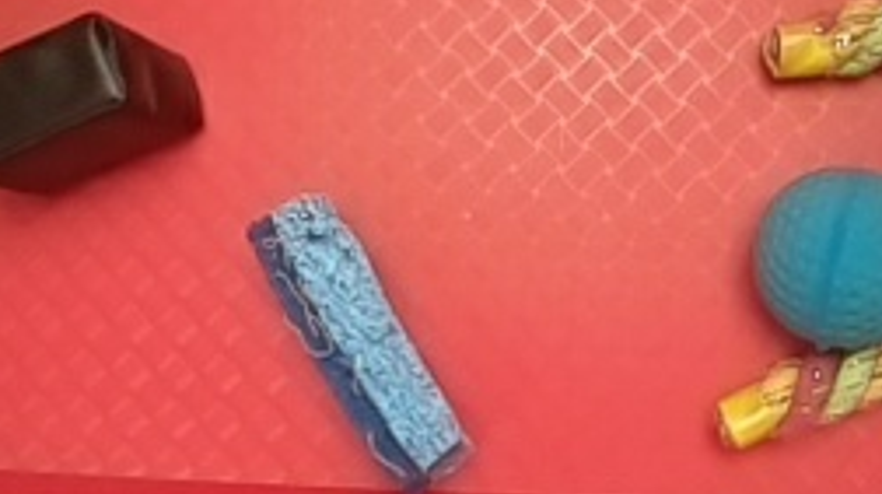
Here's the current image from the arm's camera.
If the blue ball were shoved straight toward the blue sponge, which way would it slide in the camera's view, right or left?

left

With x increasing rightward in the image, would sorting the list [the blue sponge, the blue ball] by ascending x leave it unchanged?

yes

